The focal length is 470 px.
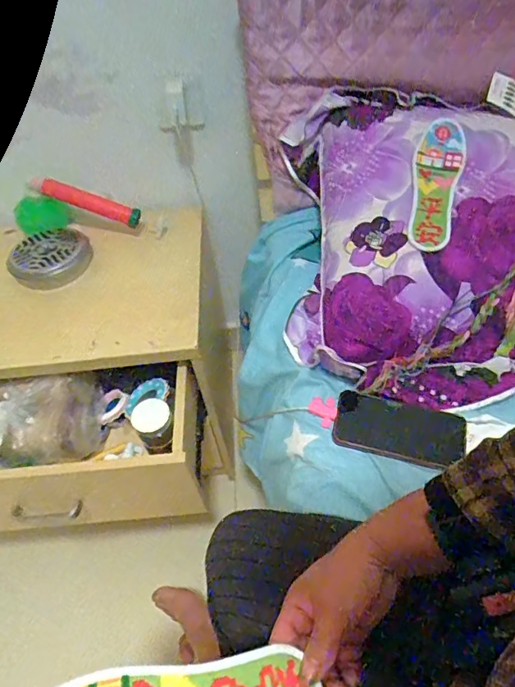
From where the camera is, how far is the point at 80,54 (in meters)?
0.781

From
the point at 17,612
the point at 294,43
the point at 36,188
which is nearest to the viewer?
the point at 294,43

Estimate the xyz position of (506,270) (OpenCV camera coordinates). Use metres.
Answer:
(0.322, -0.095, 0.606)

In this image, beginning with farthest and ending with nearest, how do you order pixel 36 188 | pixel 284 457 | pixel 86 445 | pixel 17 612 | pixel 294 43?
1. pixel 17 612
2. pixel 36 188
3. pixel 86 445
4. pixel 294 43
5. pixel 284 457

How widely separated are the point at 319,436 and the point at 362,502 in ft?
0.311

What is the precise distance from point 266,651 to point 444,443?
0.338m

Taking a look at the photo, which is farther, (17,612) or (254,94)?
(17,612)

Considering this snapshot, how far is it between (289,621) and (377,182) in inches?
21.93

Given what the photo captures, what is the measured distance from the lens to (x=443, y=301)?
0.608 m

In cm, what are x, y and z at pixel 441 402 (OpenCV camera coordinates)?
(24.0, 7.6, 61.0)

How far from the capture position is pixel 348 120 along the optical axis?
0.727m

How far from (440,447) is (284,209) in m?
0.507

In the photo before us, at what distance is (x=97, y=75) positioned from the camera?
31.56 inches

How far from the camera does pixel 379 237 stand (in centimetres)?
64.0

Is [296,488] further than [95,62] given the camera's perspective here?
No

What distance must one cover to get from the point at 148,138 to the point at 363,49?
1.303 ft

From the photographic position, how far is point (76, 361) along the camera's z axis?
72.6 centimetres

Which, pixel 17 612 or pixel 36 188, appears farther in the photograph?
pixel 17 612

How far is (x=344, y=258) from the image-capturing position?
65.0 cm

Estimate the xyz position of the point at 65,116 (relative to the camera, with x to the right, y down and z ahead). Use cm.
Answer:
(-34.8, -41.0, 84.6)

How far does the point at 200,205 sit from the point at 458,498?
2.435 feet

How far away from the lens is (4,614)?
1031 millimetres

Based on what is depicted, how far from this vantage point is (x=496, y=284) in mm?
605
